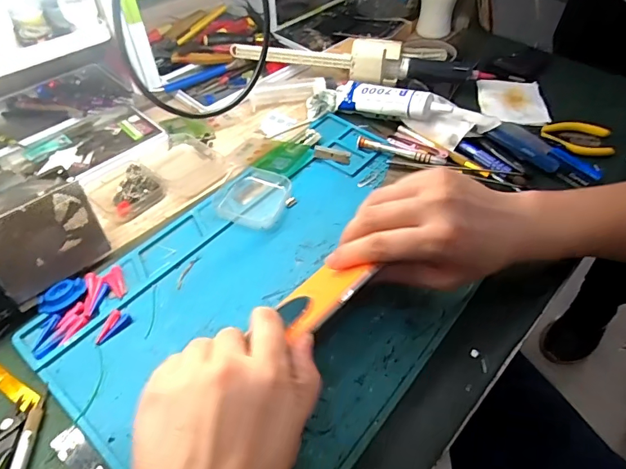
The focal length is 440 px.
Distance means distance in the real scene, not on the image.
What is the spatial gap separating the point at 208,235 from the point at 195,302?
6.8cm

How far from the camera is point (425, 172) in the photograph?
326 mm

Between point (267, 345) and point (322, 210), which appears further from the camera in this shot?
point (322, 210)

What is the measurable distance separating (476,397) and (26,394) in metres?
0.310

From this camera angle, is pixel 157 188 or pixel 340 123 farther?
pixel 340 123

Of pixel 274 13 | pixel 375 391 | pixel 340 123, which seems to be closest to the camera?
pixel 375 391

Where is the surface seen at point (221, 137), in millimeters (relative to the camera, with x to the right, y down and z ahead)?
(-104, -111, 503)

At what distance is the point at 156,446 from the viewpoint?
21.2 centimetres

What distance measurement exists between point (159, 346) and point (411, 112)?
33.5 centimetres

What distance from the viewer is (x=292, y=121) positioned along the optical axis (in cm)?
51.7

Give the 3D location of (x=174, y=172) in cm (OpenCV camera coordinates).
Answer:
(-14.1, -6.3, 45.0)

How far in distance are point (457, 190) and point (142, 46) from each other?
41.0 cm

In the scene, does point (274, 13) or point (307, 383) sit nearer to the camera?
point (307, 383)

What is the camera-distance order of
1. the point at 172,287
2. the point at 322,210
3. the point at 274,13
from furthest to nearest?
the point at 274,13 > the point at 322,210 > the point at 172,287

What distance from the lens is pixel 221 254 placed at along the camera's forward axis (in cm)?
38.7

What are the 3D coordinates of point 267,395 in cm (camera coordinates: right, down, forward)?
(-2.3, 8.2, 23.0)

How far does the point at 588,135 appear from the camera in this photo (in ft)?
1.561

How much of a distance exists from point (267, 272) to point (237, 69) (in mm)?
323

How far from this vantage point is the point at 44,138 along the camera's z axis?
48.7 centimetres

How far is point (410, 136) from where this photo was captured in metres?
0.479

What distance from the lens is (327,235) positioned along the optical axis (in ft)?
1.302

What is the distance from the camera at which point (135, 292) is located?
36.1cm

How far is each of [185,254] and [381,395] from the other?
201 mm
